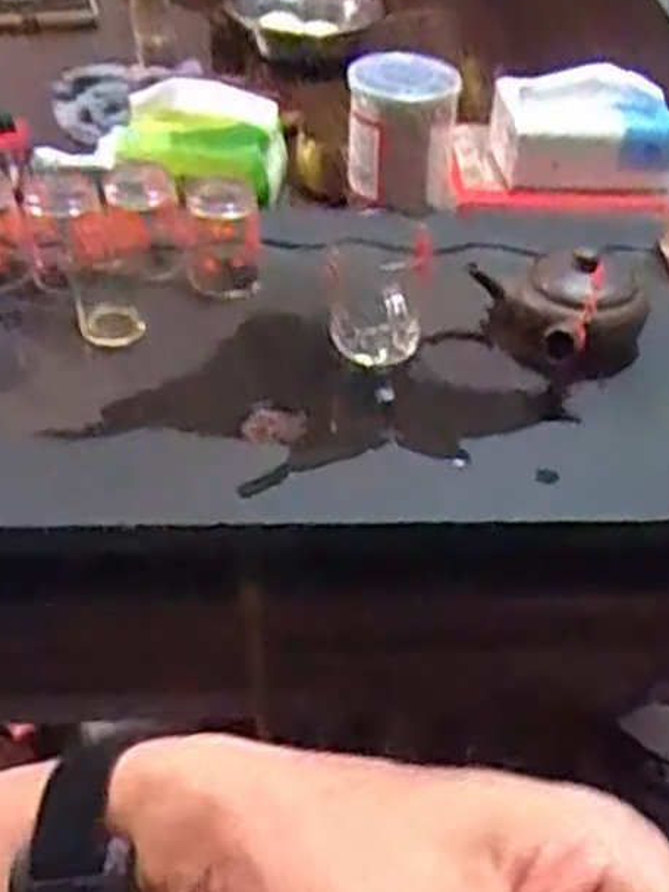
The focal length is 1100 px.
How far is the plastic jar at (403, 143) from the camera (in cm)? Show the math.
Endpoints: (405, 51), (406, 214)
Actual size ~ 13.4 cm
Apparent size = sqrt((406 - 405)**2 + (214 - 51)**2) = 163 px
Depth = focal length * actual size / apparent size = 1100 * 13.4 / 163 = 90.4 cm
